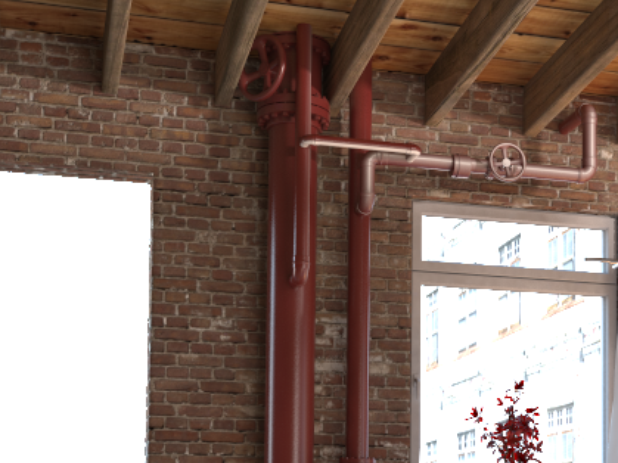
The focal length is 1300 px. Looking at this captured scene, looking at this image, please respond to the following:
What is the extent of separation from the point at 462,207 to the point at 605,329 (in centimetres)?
111

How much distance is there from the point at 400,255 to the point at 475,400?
92 centimetres

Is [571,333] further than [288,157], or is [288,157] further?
[571,333]

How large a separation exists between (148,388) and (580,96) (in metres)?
3.02

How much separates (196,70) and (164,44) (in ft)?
0.68

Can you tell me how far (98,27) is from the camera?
279 inches

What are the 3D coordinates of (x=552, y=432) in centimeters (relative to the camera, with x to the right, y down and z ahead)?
(139, 114, 734)

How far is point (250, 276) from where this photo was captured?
23.3 feet

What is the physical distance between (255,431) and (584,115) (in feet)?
8.20

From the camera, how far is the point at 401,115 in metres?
7.49

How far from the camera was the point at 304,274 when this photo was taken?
21.9 ft

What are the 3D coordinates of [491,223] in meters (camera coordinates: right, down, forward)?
(1.05, -0.05, 7.55)

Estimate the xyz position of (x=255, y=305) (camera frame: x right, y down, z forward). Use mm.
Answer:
(-286, 399, 7069)

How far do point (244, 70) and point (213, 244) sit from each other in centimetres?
91

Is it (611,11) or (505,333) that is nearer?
(611,11)

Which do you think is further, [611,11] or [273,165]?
[273,165]

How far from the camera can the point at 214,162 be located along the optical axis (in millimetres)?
7204

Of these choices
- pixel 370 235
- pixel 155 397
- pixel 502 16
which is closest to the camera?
pixel 502 16

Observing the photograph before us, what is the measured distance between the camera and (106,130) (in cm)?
713

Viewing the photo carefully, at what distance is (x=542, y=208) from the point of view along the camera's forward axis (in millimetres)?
7619

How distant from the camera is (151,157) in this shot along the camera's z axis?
23.4ft

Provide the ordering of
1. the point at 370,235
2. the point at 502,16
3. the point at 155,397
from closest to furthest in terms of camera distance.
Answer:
1. the point at 502,16
2. the point at 155,397
3. the point at 370,235

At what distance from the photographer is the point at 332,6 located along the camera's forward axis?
6799mm
